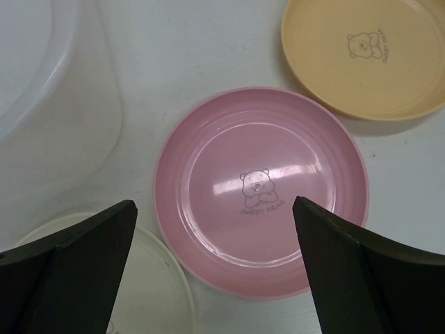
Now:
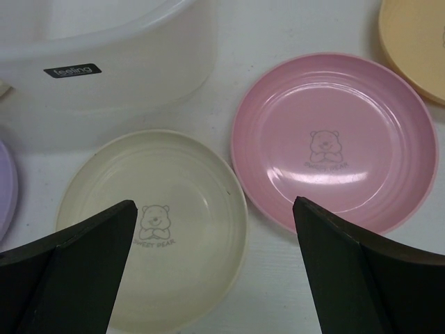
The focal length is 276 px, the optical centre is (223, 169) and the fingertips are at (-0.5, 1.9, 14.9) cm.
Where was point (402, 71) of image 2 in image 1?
[315, 94]
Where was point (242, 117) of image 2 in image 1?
[162, 178]
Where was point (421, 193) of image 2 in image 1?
[359, 220]
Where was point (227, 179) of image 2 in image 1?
[160, 250]
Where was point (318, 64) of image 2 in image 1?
[234, 101]
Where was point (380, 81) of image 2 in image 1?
[298, 110]
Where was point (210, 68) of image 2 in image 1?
[119, 126]
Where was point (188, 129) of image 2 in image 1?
[110, 199]
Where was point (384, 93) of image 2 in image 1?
[305, 121]
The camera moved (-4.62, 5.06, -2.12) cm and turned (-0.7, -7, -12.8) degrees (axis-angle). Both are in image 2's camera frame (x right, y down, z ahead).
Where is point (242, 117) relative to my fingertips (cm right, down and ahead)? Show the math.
Match in image 1: (162, 178)
Lens distortion: small
Without the rotation = (162, 178) rotated by (0.7, 7, 12.8) degrees = (196, 165)
Parallax in y = 165 − 117 = 48 px
Pixels from centre = 165 − 169 = -4 px
Depth = (focal length × move down − pixels from centre × move ahead) / parallax = (276 × 5.06 − (-4) × (-2.12)) / 48 = (1396.56 − 8.48) / 48 = 1388.08 / 48 = 28.9 cm
Right of the camera = (x − centre x) × depth / focal length = (242 − 223) × 28.9 / 276 = 2.0 cm
Down from the camera = (y − centre y) × depth / focal length = (117 − 169) × 28.9 / 276 = -5.4 cm
From the fingertips = (right, down, depth) − fingertips = (2.0, -5.4, 28.9) − (-0.5, 1.9, 14.9) = (2.5, -7.3, 14.0) cm
Is that point where the fingertips would close? no
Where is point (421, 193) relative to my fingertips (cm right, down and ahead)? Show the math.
Match in image 1: (359, 220)
Lens distortion: small
Without the rotation = (359, 220) rotated by (0.7, 7, 12.8) degrees = (387, 255)
Parallax in y = 255 − 193 = 62 px
Pixels from centre = 255 − 169 = 86 px
Depth = (focal length × move down − pixels from centre × move ahead) / parallax = (276 × 5.06 − 86 × (-2.12)) / 62 = (1396.56 − (-182.32)) / 62 = 1578.88 / 62 = 25.5 cm
Right of the camera ≈ 18.5 cm
Down from the camera ≈ 2.3 cm
From the fingertips = (right, down, depth) − fingertips = (18.5, 2.3, 25.5) − (-0.5, 1.9, 14.9) = (19.0, 0.4, 10.6) cm
Is that point where the fingertips would close? no
